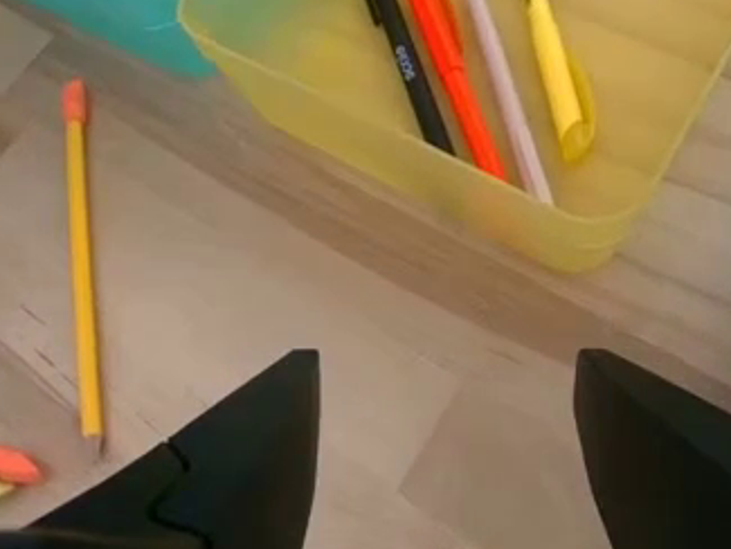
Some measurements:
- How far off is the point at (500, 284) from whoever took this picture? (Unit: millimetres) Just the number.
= 281
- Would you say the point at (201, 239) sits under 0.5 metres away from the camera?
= yes
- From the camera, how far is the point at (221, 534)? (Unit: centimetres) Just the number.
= 5.9
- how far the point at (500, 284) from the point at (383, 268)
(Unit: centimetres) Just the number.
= 4.7
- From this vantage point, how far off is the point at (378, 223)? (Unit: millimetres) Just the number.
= 300
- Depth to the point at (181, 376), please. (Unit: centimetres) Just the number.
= 29.4
